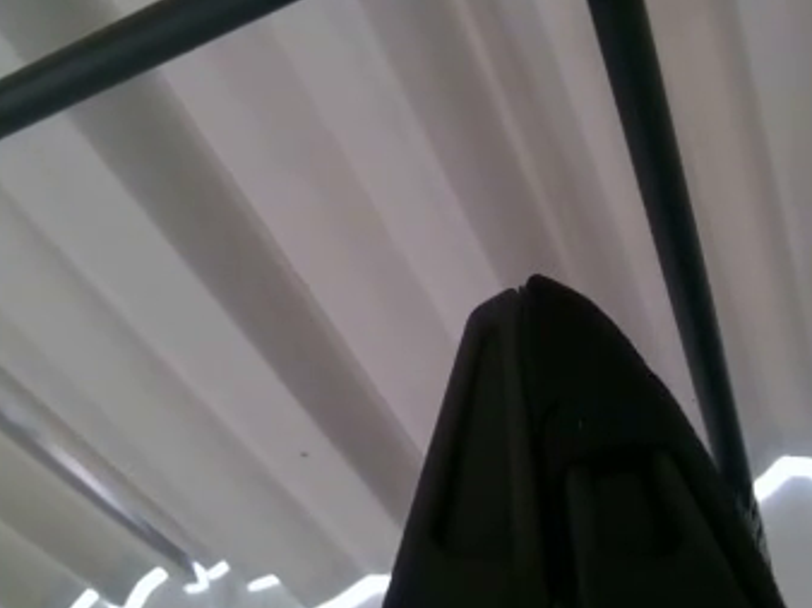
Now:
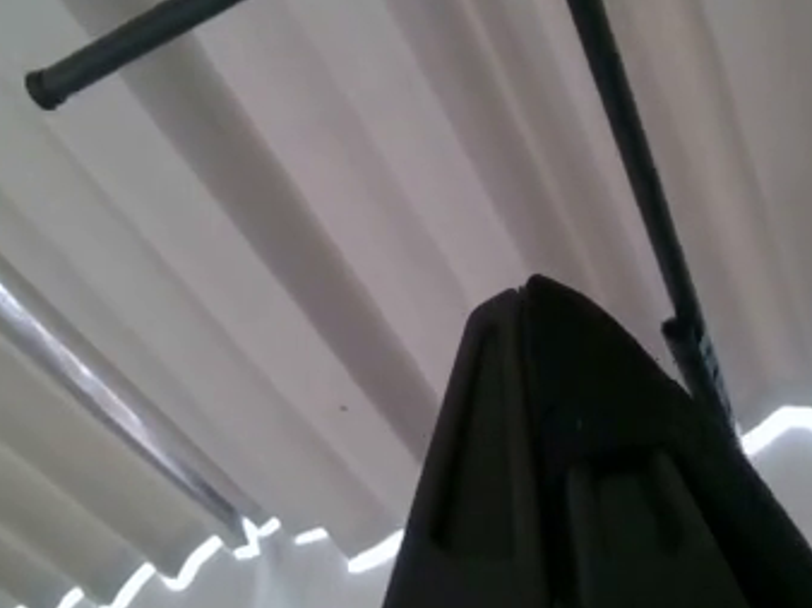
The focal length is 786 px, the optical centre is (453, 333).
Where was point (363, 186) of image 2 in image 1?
[335, 222]
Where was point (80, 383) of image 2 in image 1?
[10, 416]
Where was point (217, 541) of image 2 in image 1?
[165, 574]
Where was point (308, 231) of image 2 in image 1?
[270, 269]
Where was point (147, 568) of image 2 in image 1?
[91, 594]
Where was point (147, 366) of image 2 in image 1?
[83, 407]
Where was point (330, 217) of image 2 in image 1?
[295, 255]
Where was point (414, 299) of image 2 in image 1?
[389, 344]
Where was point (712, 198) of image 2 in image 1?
[730, 245]
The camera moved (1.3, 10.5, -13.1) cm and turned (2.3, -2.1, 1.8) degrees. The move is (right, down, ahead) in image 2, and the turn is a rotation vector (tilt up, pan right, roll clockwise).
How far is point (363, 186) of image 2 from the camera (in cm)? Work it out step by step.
Match in image 1: (335, 222)
Lens distortion: small
With the camera's turn undone = (335, 222) rotated by (-2.3, 2.1, -1.8) degrees = (362, 258)
Parallax in y = 258 - 186 = 72 px
Pixels from centre = 258 - 333 = -75 px
Depth = (focal length * move down - pixels from centre * move ahead) / parallax = (786 * 10.5 - (-75) * (-13.1)) / 72 = (8253 - 982.5) / 72 = 7270.5 / 72 = 101.0 cm
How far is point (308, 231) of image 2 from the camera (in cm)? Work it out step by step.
Match in image 1: (270, 269)
Lens distortion: small
With the camera's turn undone = (270, 269) rotated by (-2.3, 2.1, -1.8) degrees = (299, 306)
Parallax in y = 306 - 231 = 75 px
Pixels from centre = 306 - 333 = -27 px
Depth = (focal length * move down - pixels from centre * move ahead) / parallax = (786 * 10.5 - (-27) * (-13.1)) / 75 = (8253 - 353.7) / 75 = 7899.3 / 75 = 105.3 cm
